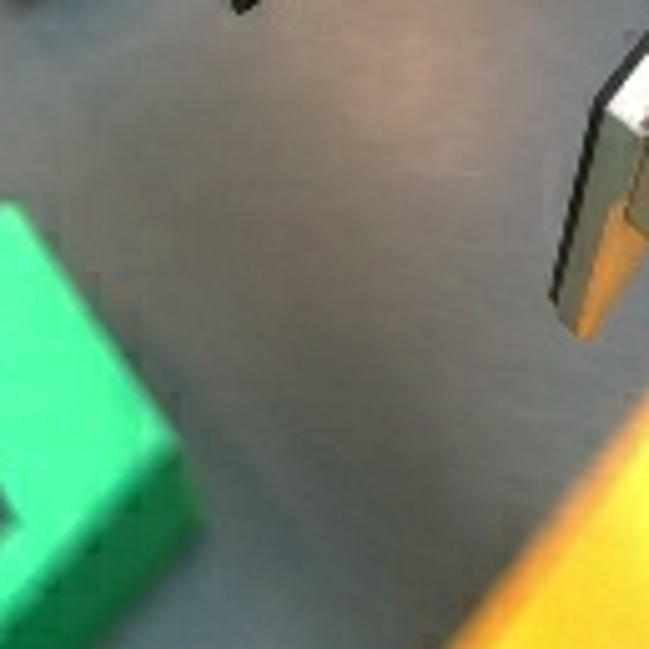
The camera's distance to point (329,334) comes out to 8 in.
The picture puts point (621,415) at a depth of 7 in.
The camera is separated from point (193,374) by 7 in.
Point (565,415) appears at a camera distance of 7 in.
The camera is separated from point (540,520) by 7 in.
The camera is separated from point (208,646) by 6 in.
The depth of point (37,440) is 6 in.
